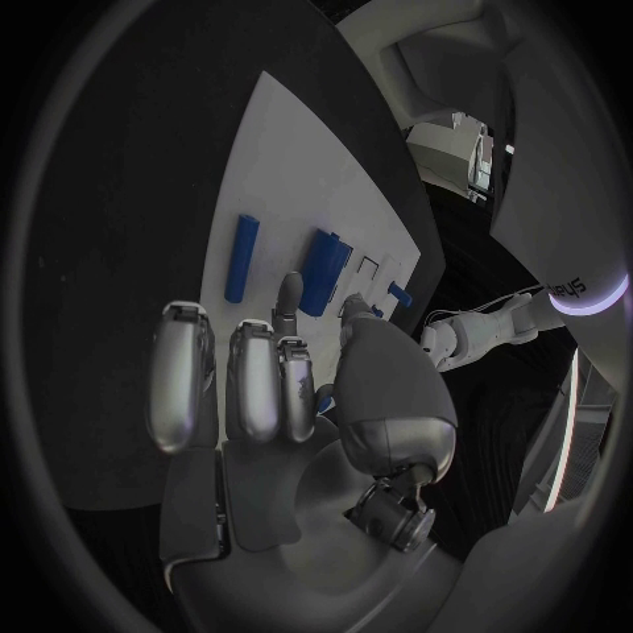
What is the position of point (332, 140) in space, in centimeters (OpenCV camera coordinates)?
(1.7, -11.6, 11.8)

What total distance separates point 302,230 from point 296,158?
0.158 feet

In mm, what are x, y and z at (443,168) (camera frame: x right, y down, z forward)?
(925, -830, 872)

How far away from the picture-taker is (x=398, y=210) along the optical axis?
0.711 feet

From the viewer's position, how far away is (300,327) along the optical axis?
205 mm

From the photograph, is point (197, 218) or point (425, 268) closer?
point (197, 218)

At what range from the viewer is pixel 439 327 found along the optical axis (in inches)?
14.85

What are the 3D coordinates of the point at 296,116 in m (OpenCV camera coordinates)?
(-0.011, -0.112, 0.094)

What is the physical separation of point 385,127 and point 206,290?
216 mm

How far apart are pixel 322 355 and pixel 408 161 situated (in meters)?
0.26

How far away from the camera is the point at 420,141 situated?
2.853 ft

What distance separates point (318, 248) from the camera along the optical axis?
5.73 inches

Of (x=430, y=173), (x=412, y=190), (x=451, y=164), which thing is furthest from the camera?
(x=430, y=173)

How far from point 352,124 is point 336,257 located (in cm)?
10.1

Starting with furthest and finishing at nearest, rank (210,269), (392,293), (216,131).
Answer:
1. (392,293)
2. (210,269)
3. (216,131)

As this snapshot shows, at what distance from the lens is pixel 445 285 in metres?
1.03

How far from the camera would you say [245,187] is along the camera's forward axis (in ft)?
0.33

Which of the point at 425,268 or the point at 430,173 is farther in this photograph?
the point at 430,173

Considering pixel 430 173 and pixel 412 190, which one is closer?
pixel 412 190

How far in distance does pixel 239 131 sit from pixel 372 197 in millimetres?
148

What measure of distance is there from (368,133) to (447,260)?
4.164ft

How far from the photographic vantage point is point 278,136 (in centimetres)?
9.6

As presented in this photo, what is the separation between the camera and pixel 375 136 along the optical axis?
0.14m
